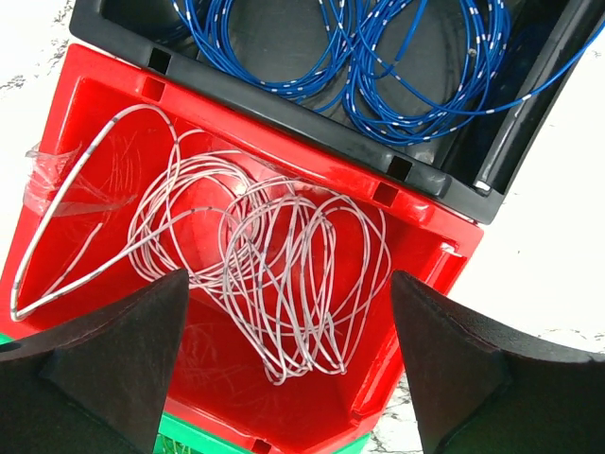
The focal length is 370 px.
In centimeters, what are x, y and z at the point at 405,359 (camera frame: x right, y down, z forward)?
(3.4, 4.4, 12.6)

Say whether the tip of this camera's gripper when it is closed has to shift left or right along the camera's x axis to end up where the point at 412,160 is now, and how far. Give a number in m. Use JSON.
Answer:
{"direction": "right", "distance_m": 0.043}

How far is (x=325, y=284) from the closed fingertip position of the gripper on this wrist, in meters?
0.065

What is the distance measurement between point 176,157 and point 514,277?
0.649ft

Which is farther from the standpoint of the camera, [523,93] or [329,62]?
[329,62]

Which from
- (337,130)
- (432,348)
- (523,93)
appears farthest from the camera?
(523,93)

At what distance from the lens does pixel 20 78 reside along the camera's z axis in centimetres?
21.2

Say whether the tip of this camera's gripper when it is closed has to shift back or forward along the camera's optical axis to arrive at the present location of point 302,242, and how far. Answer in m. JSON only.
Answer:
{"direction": "forward", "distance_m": 0.059}

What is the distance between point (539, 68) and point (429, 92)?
54 millimetres

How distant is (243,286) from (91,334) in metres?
0.126

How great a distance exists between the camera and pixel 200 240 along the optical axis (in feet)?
0.699

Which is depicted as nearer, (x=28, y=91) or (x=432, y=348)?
(x=432, y=348)

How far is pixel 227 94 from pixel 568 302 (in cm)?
21.0

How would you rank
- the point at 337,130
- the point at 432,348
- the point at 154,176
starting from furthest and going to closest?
the point at 154,176 → the point at 337,130 → the point at 432,348

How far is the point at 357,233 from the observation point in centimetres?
20.7

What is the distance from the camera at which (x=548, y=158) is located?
193 millimetres

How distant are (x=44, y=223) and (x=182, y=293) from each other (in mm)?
59

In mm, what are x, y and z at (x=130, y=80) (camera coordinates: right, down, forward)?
(-61, -53, 129)

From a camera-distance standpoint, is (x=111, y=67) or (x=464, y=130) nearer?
(x=111, y=67)

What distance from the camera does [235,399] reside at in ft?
0.534

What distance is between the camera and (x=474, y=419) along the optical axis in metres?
0.075

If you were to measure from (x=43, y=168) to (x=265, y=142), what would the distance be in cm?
8.4

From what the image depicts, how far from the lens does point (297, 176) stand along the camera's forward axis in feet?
0.659

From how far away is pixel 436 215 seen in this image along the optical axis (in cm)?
13.2

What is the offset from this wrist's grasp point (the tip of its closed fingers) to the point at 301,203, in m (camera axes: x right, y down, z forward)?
(0.004, -0.033, 0.047)

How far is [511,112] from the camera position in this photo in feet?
0.495

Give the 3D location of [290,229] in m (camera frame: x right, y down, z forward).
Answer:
(-0.008, -0.001, 0.206)
